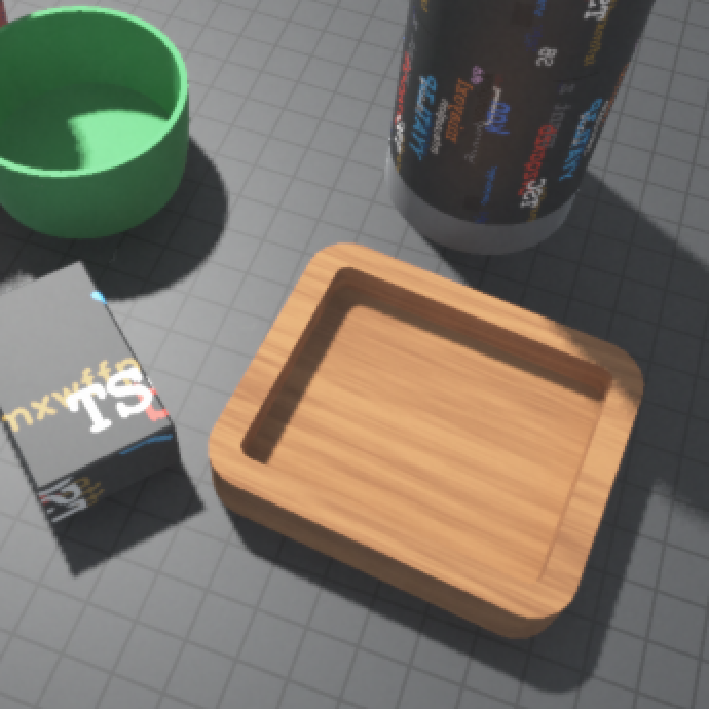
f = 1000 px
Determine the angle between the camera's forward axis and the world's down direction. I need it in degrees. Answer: Around 30 degrees.
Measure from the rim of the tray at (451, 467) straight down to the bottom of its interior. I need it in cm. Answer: Around 1.1 centimeters.
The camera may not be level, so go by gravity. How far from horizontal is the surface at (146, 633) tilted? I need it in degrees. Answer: Around 0 degrees.
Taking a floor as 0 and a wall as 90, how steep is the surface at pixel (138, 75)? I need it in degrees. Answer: Around 83 degrees.
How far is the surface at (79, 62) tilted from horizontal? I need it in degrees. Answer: Around 83 degrees.
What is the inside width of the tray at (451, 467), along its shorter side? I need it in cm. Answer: Around 6.5 centimeters.
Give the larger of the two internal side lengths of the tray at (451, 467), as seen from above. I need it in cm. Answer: Around 8.1 centimeters.
